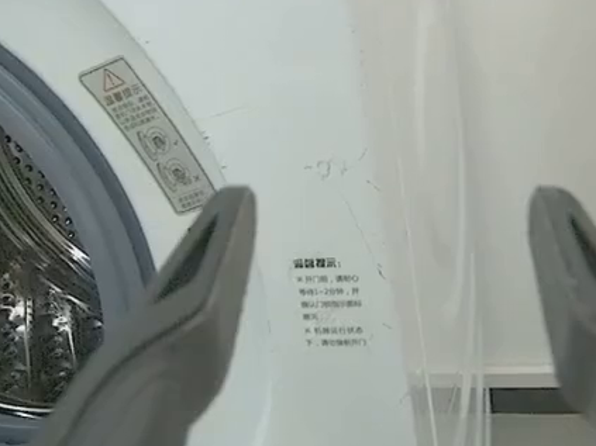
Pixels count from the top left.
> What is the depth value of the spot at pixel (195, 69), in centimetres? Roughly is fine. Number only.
30
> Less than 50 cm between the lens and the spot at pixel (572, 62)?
no
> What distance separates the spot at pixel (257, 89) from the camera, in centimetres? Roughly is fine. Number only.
29
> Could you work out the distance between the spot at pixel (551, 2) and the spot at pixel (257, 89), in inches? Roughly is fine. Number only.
21
